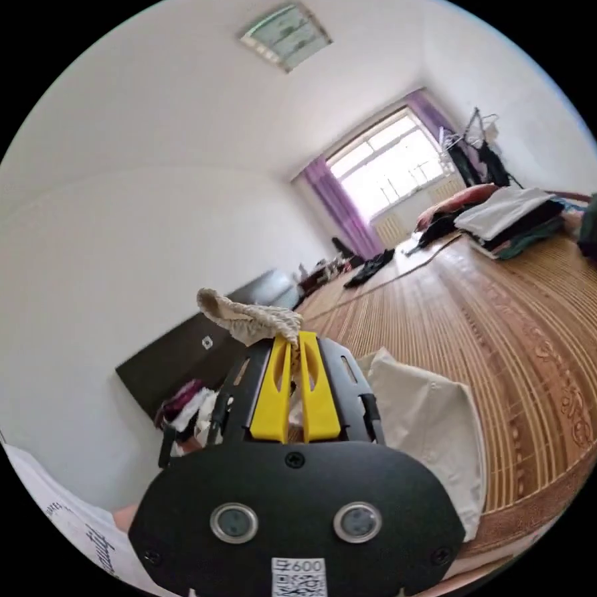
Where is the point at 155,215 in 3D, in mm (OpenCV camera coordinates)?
(-1798, -1084, 1877)

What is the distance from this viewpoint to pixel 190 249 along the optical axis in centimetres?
211.1

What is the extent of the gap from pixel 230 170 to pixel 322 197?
2552mm

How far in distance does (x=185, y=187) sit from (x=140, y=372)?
2.639 metres

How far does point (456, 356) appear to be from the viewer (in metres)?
0.383

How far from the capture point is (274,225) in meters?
3.542

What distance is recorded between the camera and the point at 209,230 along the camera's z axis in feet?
7.960

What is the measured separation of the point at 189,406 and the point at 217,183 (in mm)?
3398

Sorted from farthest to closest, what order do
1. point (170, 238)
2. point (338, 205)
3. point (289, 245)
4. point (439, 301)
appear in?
point (338, 205) > point (289, 245) > point (170, 238) > point (439, 301)

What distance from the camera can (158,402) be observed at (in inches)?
46.96

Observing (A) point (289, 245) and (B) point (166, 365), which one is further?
(A) point (289, 245)

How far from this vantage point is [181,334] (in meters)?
1.616

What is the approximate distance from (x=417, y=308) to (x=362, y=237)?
458.1 cm

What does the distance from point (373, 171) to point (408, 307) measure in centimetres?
502.5

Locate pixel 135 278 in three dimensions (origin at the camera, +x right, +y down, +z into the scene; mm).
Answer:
(-1674, -238, 1521)

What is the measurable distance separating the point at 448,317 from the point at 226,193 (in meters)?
3.551

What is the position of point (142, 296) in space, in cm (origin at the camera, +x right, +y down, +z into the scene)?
(-156.5, -4.8, 152.1)

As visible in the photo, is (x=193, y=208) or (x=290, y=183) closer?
(x=193, y=208)

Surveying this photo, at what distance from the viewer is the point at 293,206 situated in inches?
174.46

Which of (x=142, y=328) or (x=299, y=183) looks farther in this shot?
(x=299, y=183)

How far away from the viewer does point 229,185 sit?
121.32 inches

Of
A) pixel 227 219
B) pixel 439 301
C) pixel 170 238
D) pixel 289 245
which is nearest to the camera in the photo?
pixel 439 301

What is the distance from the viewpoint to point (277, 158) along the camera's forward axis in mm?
3775
